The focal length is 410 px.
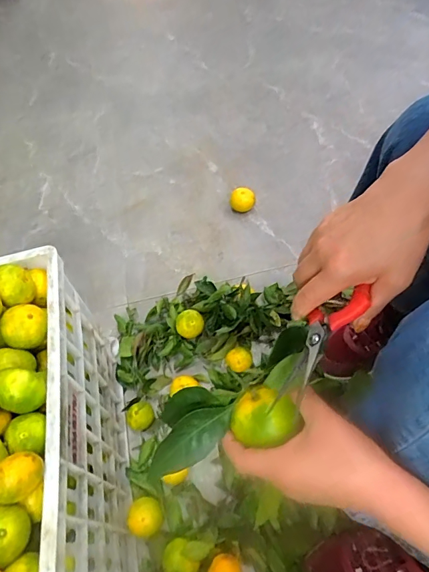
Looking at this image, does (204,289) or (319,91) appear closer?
(204,289)

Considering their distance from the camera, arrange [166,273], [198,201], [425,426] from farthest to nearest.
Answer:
[198,201]
[166,273]
[425,426]

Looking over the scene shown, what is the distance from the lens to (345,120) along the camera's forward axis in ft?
3.626

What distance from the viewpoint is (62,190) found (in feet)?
3.645

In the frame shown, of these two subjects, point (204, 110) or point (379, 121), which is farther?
point (204, 110)

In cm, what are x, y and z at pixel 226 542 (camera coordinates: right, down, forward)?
(1.7, 38.3, 60.8)

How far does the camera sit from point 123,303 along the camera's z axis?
895mm

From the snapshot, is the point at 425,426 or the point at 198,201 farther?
the point at 198,201

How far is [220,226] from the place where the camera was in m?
0.976

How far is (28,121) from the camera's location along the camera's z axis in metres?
1.300

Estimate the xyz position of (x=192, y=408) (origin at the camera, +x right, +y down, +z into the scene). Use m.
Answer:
(-0.021, 0.116, 0.385)

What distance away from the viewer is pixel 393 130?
42.8 cm

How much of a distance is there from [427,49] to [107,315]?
1139 millimetres

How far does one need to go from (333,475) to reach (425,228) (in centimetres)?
20.4

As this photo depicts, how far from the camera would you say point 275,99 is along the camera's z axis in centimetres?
119.1

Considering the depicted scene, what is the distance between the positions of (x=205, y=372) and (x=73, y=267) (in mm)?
412

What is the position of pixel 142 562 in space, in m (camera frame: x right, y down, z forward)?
(-0.110, 0.423, 0.624)

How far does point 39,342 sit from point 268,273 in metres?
0.510

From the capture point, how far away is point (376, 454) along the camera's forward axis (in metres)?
0.318

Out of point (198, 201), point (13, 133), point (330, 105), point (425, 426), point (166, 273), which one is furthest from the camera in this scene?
point (13, 133)

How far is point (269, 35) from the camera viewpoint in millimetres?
1361

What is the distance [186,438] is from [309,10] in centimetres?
153.3

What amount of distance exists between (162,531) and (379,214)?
59.1cm
